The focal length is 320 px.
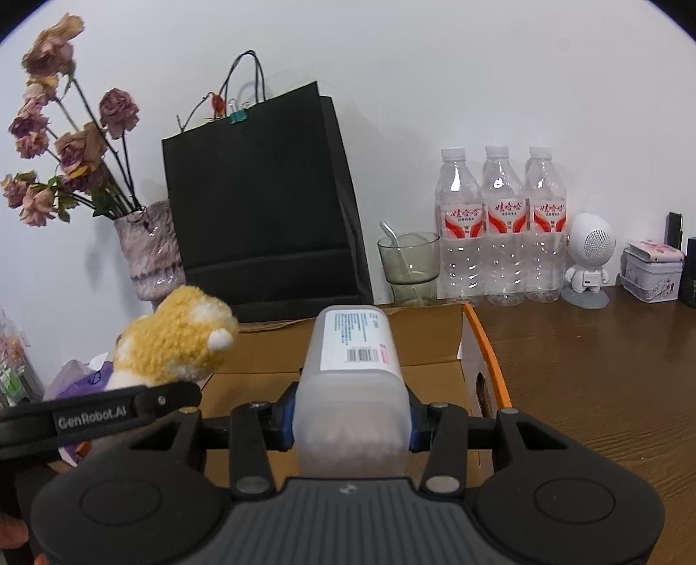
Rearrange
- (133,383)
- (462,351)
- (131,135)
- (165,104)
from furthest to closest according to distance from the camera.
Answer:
(131,135) > (165,104) > (462,351) > (133,383)

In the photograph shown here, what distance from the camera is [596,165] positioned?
35.1 cm

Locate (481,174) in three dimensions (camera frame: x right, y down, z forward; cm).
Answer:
(18.7, -19.6, 40.1)

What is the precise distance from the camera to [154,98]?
418mm

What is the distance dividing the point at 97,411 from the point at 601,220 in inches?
21.49

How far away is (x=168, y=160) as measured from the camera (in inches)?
14.37

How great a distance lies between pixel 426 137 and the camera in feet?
1.306

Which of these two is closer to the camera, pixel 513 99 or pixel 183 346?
pixel 183 346

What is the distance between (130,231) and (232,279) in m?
0.197

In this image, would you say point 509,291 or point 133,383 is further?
point 509,291

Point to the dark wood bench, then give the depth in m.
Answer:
(609, 370), 0.263 m

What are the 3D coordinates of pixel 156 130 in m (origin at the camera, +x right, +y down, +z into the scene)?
(-0.355, -0.337, 0.448)

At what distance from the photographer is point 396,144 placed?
1.349 ft

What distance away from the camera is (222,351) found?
173mm

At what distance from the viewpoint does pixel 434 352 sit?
34.0cm

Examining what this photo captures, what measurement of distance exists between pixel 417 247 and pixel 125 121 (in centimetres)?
43.3

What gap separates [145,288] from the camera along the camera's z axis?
0.447 meters

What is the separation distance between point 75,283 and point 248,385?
0.737 meters
